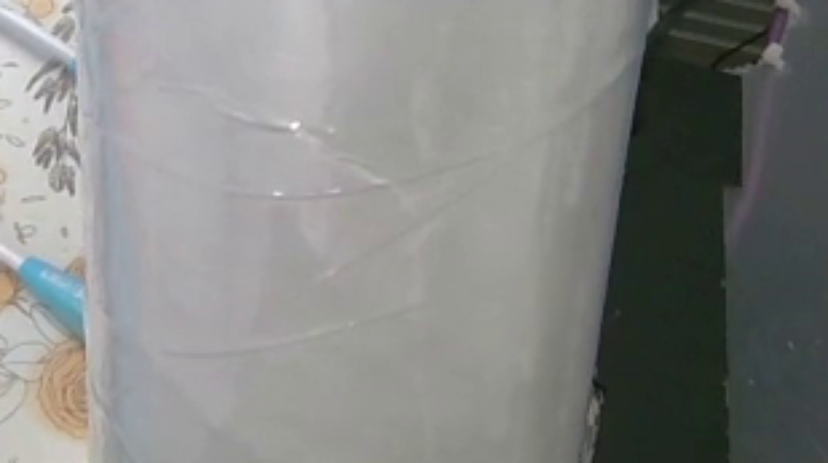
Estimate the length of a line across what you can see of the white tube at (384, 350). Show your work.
True size: about 5.1 cm
Edge pixels: (89, 350), (596, 350)
Size in pixels = 596 - 89 = 507 px
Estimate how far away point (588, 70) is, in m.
0.090
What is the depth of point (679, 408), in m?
0.394
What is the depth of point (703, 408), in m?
0.395
